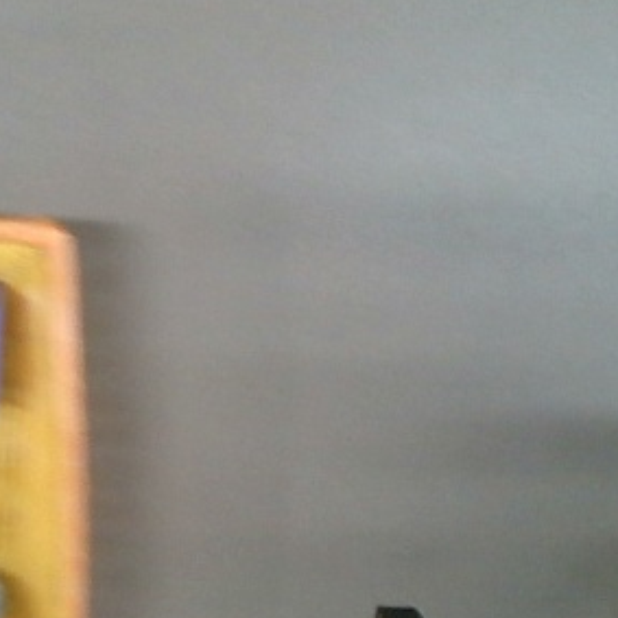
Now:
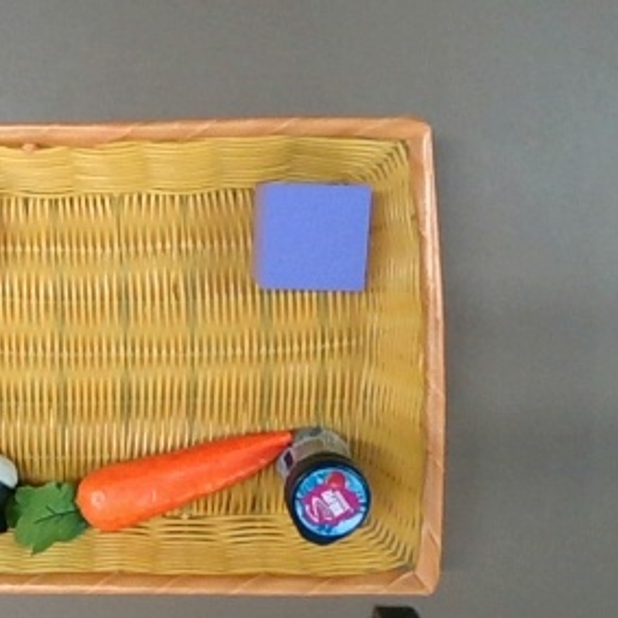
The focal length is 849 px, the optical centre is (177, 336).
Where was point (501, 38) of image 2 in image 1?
[193, 110]
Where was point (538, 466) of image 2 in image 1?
[222, 598]
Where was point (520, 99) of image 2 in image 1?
[214, 185]
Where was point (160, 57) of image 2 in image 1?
out of view
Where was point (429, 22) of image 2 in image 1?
[107, 85]
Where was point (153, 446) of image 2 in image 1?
out of view
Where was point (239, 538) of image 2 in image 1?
out of view
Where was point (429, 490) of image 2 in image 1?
out of view
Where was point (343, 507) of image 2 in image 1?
out of view
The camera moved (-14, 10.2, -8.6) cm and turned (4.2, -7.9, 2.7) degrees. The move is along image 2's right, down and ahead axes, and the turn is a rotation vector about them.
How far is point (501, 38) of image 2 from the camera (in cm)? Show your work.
In image 1: (193, 110)
Lens distortion: small
With the camera's turn undone = (193, 110) rotated by (-4.2, 7.9, -2.7) degrees = (301, 170)
Shift in x = 301 - 501 = -200 px
Pixels from centre = 301 - 177 = 124 px
Depth = (focal length * move right - pixels from centre * move ahead) / shift = (849 * (-14) - 124 * (-8.6)) / (-200) = (-11886 - (-1066.4)) / (-200) = -10819.6 / (-200) = 54.1 cm
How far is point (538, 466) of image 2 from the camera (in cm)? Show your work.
In image 1: (222, 598)
Lens distortion: small
With the camera's turn undone = (222, 598) rotated by (-4.2, 7.9, -2.7) degrees = (358, 668)
Shift in y = 668 - 466 = 202 px
Pixels from centre = 668 - 336 = 332 px
Depth = (focal length * move down - pixels from centre * move ahead) / shift = (849 * 10.2 - 332 * (-8.6)) / 202 = (8659.8 - (-2855.2)) / 202 = 11515 / 202 = 57.0 cm
